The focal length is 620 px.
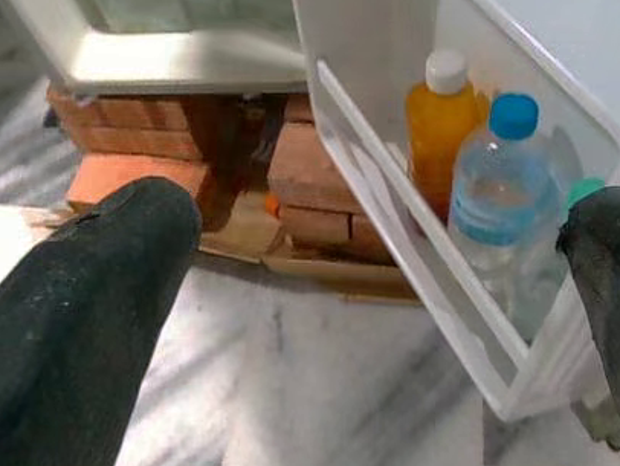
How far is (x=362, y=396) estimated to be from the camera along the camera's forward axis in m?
0.806

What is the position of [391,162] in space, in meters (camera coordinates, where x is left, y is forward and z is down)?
(-0.065, 0.490, -0.057)

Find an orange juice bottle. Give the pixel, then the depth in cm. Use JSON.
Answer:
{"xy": [440, 132], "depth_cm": 44.1}

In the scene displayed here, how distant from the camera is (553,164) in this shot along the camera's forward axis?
36.6cm

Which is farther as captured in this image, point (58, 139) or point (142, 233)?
point (58, 139)

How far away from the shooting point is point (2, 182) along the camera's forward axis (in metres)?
1.049

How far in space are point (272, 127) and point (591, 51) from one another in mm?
794

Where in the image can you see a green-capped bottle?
[582, 194]

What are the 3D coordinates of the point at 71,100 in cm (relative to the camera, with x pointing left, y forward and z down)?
(33.5, 86.1, -18.7)

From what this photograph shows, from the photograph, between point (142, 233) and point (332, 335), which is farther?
point (332, 335)

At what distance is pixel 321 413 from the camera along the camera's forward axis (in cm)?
80.2

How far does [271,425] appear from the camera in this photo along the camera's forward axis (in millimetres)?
802

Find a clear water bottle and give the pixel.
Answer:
(503, 184)

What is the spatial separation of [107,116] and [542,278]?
0.672 m

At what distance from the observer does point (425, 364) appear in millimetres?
814

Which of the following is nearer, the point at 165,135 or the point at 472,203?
the point at 472,203

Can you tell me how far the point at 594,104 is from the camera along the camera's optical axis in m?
0.215

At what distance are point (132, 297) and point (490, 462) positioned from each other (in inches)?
29.77

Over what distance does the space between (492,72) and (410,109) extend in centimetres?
6.8

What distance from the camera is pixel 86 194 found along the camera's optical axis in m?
0.928
